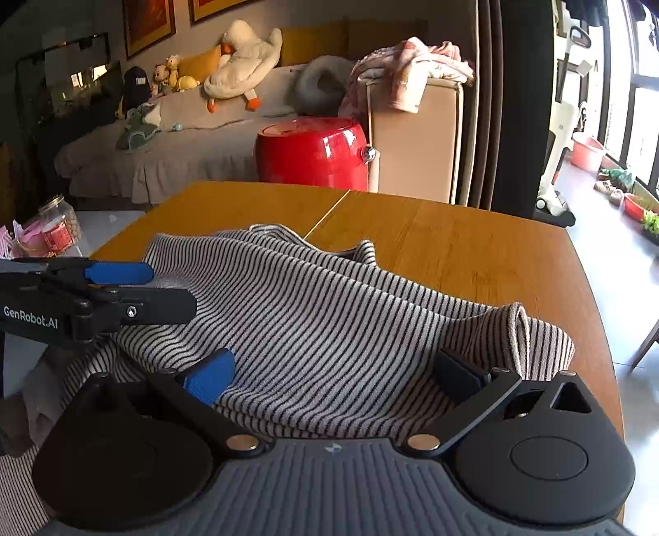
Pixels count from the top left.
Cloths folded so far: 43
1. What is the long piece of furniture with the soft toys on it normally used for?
It is a sofa, normally used for sitting or lounging on.
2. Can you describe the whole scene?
A striped cloth lies on a wooden table in a living room, with dark gripper parts around the near edge of the view. Behind the table are a shiny red drum-shaped object and a sofa with soft toys and cushions. Bright windows light the floor on the right.
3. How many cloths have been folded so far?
43 cloths
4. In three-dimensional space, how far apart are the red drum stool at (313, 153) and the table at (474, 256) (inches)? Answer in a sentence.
A string stretched from the red drum stool at (313, 153) to the table at (474, 256) would measure 16.8 in.
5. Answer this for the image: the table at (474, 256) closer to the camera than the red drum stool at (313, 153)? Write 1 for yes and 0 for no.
1
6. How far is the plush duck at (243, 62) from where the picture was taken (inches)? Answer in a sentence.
The picture puts the plush duck at (243, 62) at a depth of 52.4 in.
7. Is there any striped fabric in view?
Yes, there is.
